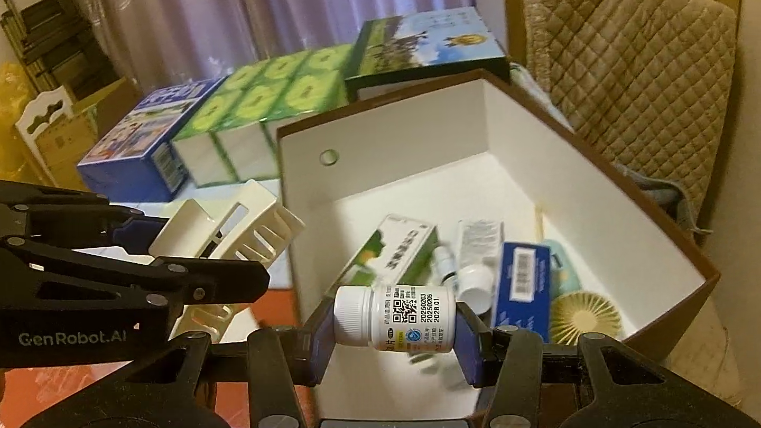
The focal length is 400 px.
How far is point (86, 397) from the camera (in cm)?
5.2
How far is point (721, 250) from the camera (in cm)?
65.5
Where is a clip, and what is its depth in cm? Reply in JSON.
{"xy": [230, 221], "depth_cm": 17.0}
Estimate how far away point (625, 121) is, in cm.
59.9
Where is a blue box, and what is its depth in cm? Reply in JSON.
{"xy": [130, 147], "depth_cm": 54.0}
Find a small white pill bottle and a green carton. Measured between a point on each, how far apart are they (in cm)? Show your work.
Small white pill bottle: pixel (395, 315), depth ≈ 12.6 cm
Green carton: pixel (395, 242), depth ≈ 36.7 cm
Difference in the image plane ≈ 0.8 cm
Depth difference = 36.7 - 12.6 = 24.1 cm
Total distance = √(difference in the image plane² + depth difference²) = √(0.8² + 24.1²) = 24.1 cm
